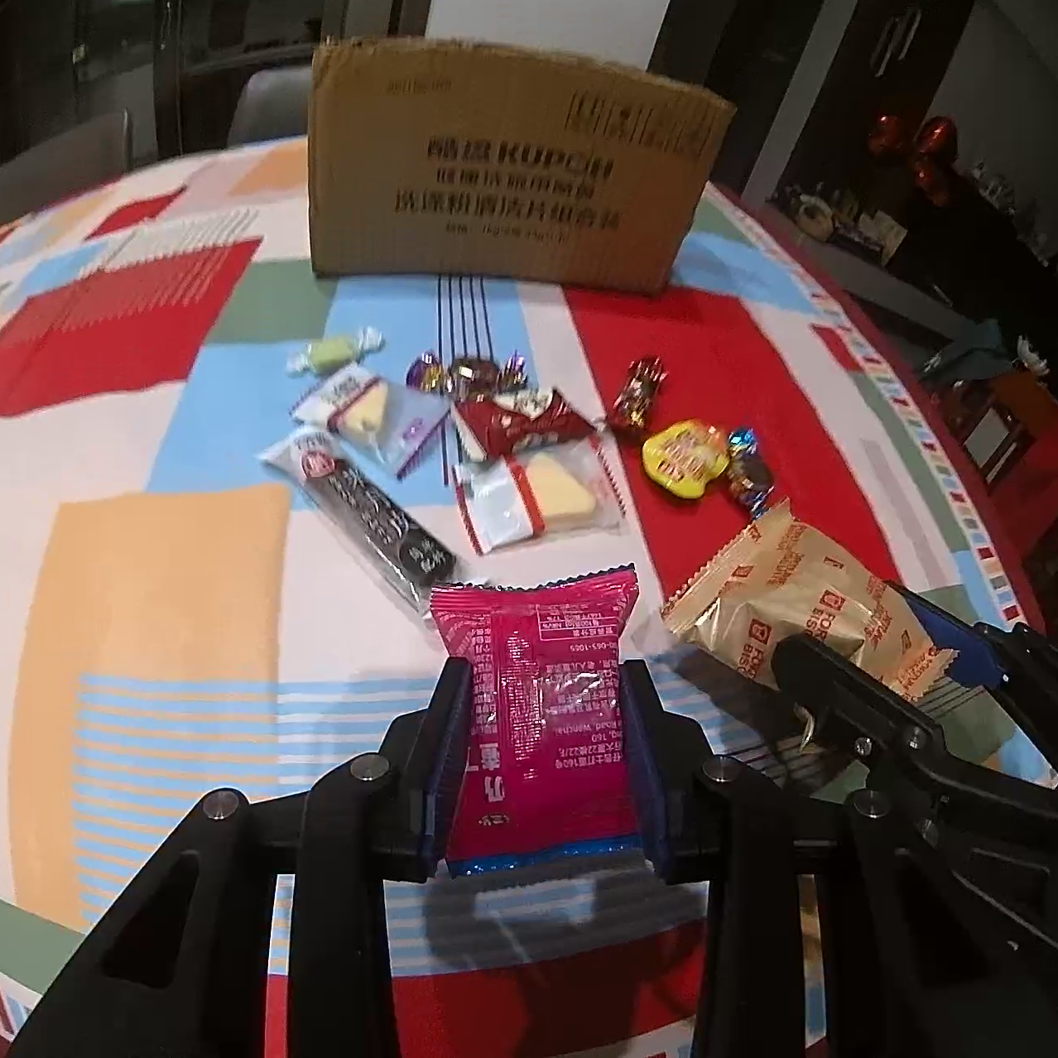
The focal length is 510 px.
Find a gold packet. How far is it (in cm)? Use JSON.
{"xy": [778, 581], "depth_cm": 14.3}
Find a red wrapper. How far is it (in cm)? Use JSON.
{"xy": [502, 424], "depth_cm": 20.2}
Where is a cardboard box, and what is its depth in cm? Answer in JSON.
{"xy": [451, 155], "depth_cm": 21.2}
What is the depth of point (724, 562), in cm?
15.5
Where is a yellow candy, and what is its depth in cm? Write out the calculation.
Location: (681, 458)
Edges: (661, 432), (712, 478)
Size in pixels = √((712 - 661)² + (478 - 432)²) = 69 px
Actual size ≈ 3.1 cm
Distance from the camera = focal length × actual size / size in pixels = 510 × 3.1 / 69 = 22.9 cm
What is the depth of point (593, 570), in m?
0.196
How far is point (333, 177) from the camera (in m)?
0.207
